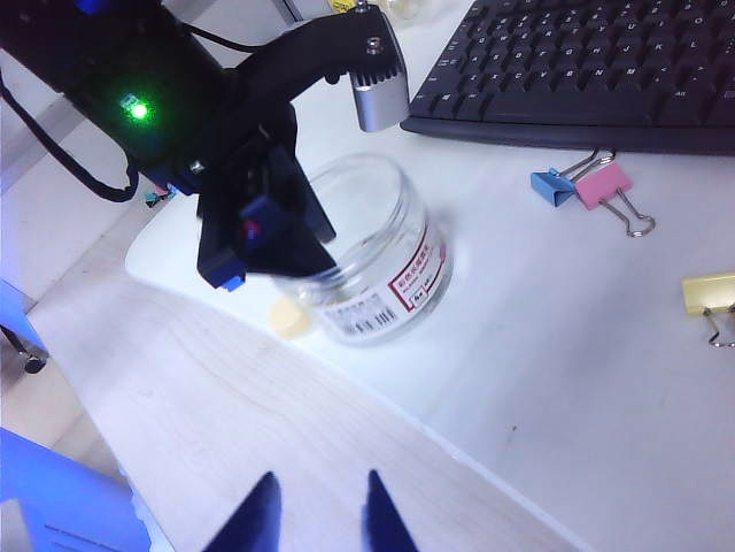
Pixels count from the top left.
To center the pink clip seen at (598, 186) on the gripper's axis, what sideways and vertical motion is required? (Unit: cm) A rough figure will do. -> Right by 13 centimeters; down by 3 centimeters
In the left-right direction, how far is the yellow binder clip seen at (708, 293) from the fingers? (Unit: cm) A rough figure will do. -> Right by 15 centimeters
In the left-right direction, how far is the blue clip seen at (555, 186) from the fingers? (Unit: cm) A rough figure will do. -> Right by 11 centimeters
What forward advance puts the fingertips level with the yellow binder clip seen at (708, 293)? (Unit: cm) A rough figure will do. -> 13 centimeters
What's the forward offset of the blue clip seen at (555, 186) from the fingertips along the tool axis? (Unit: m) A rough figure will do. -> 0.23 meters
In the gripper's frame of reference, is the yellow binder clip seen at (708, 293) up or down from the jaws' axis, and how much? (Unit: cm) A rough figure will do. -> Down by 5 centimeters
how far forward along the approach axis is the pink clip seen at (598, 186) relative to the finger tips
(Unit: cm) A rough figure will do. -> 22 centimeters
